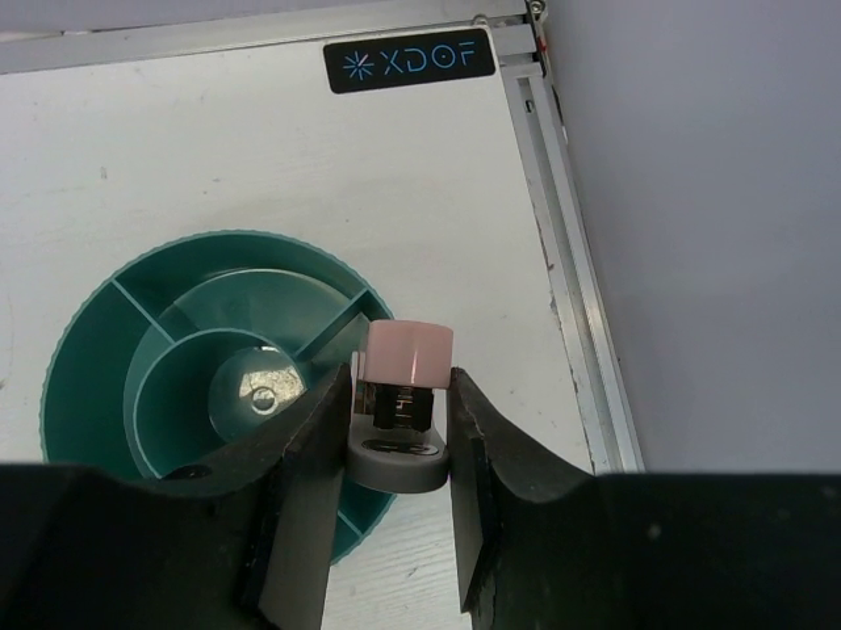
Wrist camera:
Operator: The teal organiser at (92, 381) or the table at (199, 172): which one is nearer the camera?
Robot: It's the teal organiser.
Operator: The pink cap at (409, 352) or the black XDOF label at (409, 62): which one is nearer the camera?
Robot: It's the pink cap.
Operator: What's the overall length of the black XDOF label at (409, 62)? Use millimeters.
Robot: It's 111 mm long.
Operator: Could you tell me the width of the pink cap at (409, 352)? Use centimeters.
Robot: Somewhere near 2.4 cm.
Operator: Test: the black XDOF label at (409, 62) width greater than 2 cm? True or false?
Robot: true
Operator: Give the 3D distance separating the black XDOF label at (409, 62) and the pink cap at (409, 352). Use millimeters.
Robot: About 271 mm apart.
